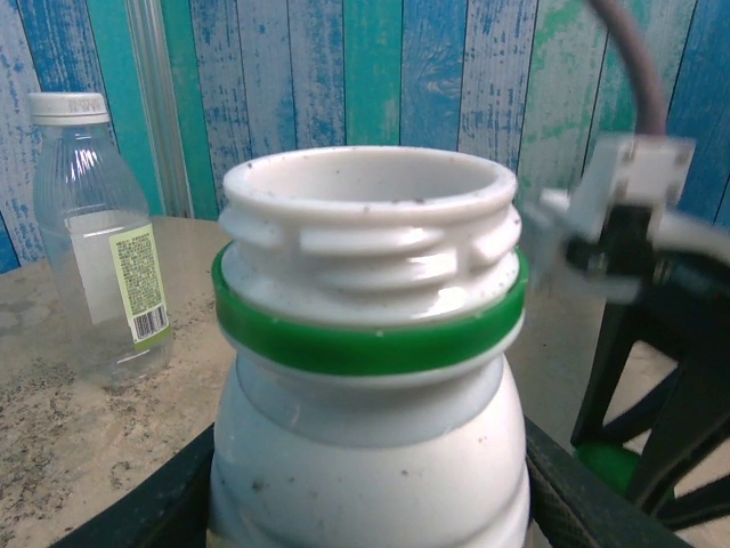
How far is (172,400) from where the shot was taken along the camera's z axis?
0.315 m

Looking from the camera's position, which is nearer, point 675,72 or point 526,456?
point 526,456

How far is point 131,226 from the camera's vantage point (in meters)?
0.294

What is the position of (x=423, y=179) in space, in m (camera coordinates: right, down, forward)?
(0.009, -0.015, 0.069)

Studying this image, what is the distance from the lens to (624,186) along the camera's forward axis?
0.123m

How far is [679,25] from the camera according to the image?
48.5 centimetres

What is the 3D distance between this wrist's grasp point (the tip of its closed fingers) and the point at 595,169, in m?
0.098

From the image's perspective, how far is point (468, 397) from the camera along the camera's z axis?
59 millimetres

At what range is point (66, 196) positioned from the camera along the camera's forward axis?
27.1cm

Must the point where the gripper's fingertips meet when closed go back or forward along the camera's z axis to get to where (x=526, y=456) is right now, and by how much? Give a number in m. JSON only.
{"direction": "back", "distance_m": 0.024}

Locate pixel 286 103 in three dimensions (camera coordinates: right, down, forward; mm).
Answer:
(-119, -254, 660)

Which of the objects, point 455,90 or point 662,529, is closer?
point 662,529

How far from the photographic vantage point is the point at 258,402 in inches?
2.41

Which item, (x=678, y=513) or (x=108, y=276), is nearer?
(x=678, y=513)

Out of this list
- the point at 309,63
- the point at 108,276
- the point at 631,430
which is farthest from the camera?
the point at 309,63

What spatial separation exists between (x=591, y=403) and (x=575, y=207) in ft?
0.354

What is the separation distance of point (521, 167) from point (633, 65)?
0.492m

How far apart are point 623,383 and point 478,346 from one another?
343mm

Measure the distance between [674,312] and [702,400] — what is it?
0.028m

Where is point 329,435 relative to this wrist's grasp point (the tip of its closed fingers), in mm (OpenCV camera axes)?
(-5, -13, -39)

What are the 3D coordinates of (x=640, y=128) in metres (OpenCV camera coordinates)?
(0.077, -0.041, 0.125)

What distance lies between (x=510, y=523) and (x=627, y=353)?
15.8 cm

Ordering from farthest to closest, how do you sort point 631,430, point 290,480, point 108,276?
point 108,276 > point 631,430 > point 290,480

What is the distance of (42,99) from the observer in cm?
25.5

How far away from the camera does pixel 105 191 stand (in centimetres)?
28.1

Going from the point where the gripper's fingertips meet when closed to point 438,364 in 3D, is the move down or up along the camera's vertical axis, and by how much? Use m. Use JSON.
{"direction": "up", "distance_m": 0.023}

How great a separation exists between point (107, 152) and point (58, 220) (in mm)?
53
